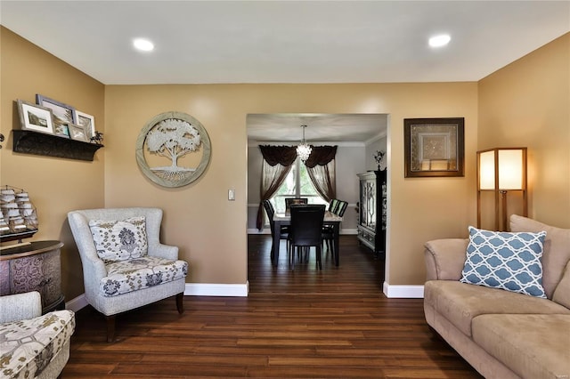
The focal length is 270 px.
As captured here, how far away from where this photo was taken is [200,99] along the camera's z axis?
2.99m

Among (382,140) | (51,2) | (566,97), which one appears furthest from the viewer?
(382,140)

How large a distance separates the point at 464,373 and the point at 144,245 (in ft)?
9.14

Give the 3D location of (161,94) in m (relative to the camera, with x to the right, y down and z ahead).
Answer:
(-1.37, -1.05, 3.00)

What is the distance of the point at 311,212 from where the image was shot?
3887 mm

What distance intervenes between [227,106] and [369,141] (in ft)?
13.8

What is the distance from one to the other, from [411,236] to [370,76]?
1774mm

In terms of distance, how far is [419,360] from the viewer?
1901 millimetres

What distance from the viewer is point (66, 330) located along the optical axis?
151 centimetres

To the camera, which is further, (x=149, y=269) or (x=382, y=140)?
(x=382, y=140)

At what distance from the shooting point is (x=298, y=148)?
521 centimetres

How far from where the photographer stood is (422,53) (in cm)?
233

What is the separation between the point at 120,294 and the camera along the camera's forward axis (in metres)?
2.13

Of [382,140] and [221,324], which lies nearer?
[221,324]

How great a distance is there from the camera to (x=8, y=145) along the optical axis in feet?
6.54

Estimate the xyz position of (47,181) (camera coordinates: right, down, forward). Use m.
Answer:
(-2.03, -0.06, 2.31)

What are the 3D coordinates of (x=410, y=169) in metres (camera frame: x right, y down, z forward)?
(1.37, -0.22, 2.96)

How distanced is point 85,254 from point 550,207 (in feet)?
12.4

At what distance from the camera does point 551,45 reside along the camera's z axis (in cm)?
213

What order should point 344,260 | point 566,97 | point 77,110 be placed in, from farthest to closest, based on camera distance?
point 344,260
point 77,110
point 566,97

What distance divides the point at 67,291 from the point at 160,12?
2.55 m

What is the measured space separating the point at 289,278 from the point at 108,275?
209cm

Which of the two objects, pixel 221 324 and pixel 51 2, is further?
pixel 221 324
